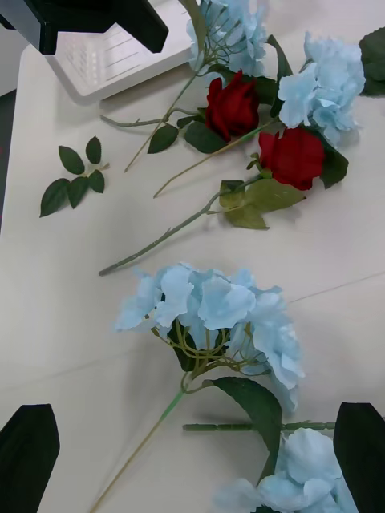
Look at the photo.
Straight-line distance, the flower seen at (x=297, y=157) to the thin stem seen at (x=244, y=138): 121 millimeters.
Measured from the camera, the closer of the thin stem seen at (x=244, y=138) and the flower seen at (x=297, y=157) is the flower.
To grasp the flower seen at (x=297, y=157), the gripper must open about 65 millimeters.
